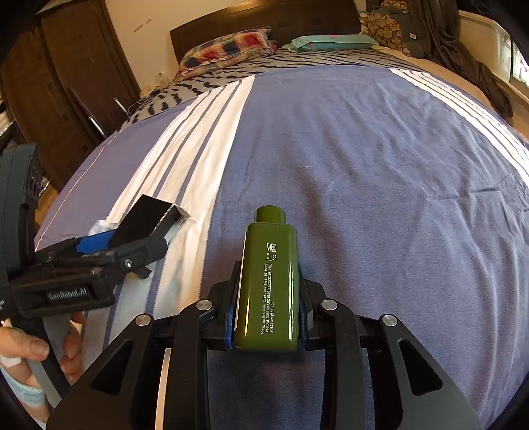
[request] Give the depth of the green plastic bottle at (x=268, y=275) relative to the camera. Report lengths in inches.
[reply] ~3.3 in.
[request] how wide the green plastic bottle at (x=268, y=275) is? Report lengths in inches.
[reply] ~1.0 in.
